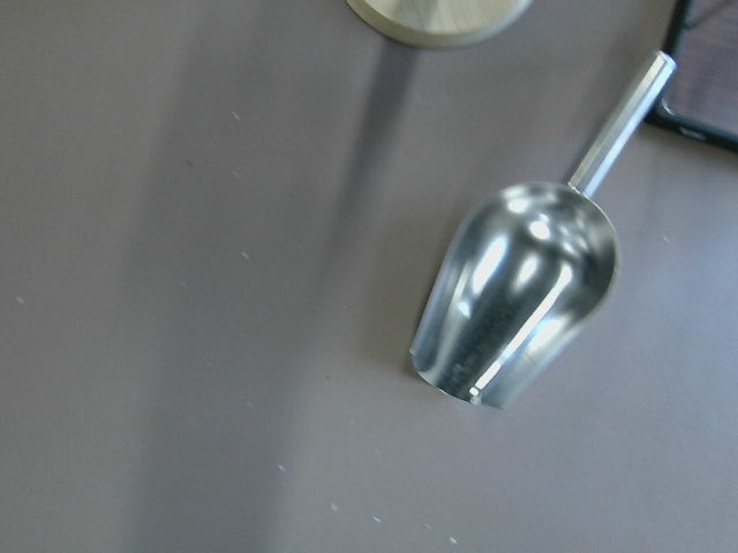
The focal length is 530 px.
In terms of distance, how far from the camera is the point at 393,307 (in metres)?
0.347

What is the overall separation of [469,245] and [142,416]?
0.232 meters

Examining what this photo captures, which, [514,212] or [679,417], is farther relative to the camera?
[679,417]

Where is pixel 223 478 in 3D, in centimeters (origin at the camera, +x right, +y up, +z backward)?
(-9.4, -13.0, -33.9)

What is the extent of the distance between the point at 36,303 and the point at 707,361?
0.438 metres

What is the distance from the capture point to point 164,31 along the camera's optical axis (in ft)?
1.137

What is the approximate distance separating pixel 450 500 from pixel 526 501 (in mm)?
50

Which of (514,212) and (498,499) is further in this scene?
(498,499)

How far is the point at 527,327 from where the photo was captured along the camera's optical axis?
0.330 metres

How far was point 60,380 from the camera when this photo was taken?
33.6 cm

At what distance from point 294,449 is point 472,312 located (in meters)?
0.143

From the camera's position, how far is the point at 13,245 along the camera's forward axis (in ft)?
1.108

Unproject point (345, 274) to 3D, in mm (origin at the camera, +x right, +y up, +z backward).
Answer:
(-16, 0, -346)

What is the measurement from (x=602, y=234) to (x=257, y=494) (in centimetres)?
26.7

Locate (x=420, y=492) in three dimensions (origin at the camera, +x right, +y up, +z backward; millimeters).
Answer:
(32, -141, -344)

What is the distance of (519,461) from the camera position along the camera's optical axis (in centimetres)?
34.7

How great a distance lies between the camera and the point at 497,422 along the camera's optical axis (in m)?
0.348

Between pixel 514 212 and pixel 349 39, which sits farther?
pixel 349 39

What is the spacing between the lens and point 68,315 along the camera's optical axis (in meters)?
0.338

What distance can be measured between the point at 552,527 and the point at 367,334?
17.4cm

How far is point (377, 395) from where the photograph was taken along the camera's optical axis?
345 millimetres
